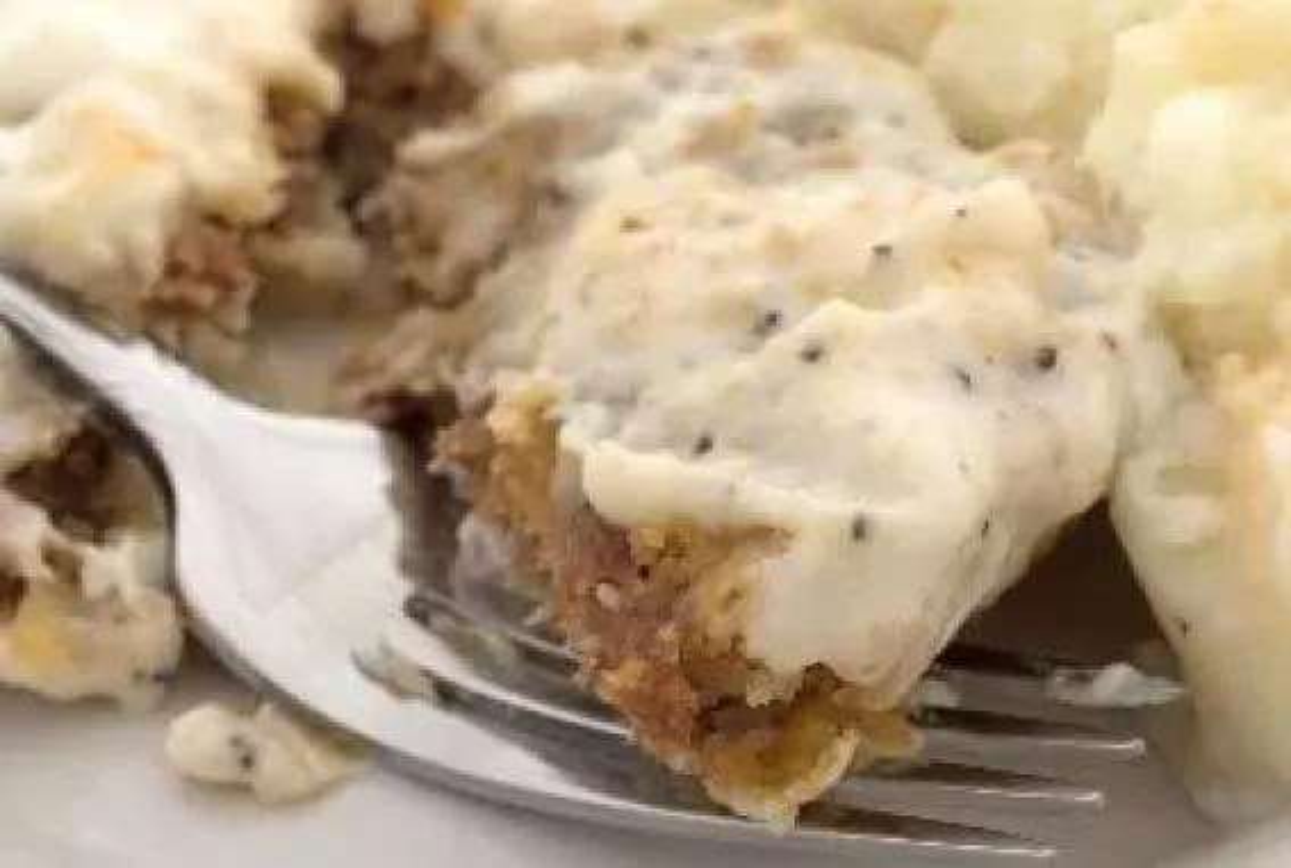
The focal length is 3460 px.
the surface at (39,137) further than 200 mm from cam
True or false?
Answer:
true
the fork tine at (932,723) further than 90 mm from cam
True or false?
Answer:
true
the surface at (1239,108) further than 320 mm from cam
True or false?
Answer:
false
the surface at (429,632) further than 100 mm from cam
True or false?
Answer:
true
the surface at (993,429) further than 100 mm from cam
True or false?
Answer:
true
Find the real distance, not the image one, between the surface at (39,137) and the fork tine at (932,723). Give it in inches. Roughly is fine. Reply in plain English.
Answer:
The segment joining the surface at (39,137) and the fork tine at (932,723) has a length of 3 in.
